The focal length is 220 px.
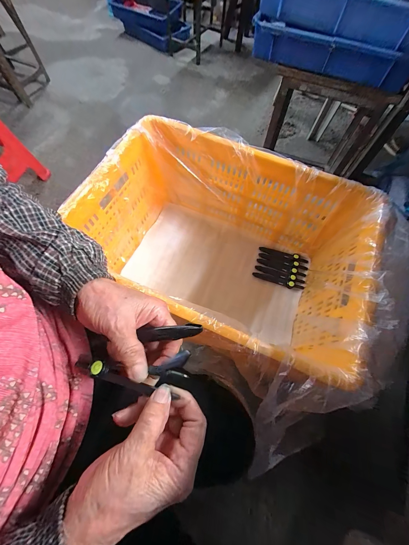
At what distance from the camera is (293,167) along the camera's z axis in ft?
1.363

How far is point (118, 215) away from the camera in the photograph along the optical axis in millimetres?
476

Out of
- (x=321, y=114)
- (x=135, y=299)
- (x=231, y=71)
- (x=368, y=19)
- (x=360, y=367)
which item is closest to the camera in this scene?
(x=135, y=299)

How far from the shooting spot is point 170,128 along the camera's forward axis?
1.491 ft

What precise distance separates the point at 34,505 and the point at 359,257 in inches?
19.78

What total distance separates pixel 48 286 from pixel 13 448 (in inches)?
5.34

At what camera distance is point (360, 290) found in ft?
1.090

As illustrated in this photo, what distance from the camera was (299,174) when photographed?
0.418m

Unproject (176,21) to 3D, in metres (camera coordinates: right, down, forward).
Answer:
(-0.233, -2.117, 1.891)

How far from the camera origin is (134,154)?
0.441m

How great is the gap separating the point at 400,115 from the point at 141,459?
0.913 metres

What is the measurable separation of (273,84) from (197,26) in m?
1.022

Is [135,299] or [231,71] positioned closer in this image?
[135,299]

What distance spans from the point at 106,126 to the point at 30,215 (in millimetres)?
1335

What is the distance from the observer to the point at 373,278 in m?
0.325

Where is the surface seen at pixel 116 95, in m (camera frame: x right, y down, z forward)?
(-0.550, -1.107, 1.405)

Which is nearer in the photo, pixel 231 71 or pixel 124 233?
pixel 124 233

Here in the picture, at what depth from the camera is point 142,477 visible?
0.533ft

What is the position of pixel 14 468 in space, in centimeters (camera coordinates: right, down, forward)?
(-15.4, 15.9, 18.2)

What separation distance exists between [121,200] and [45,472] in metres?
0.421

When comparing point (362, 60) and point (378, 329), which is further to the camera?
point (362, 60)

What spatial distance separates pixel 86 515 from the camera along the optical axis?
15.1 cm

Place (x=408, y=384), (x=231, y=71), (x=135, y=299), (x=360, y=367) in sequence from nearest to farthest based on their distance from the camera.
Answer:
(x=135, y=299), (x=360, y=367), (x=408, y=384), (x=231, y=71)
